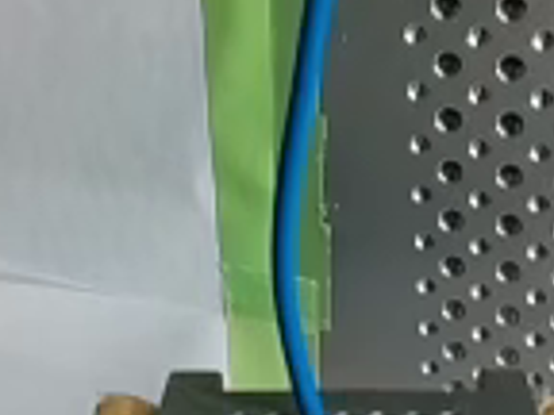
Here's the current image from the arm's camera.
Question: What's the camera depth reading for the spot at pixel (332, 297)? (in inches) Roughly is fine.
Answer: 17 in

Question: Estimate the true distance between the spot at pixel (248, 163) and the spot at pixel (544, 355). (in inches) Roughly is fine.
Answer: 5 in

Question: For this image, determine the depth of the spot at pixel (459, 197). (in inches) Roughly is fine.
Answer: 16 in

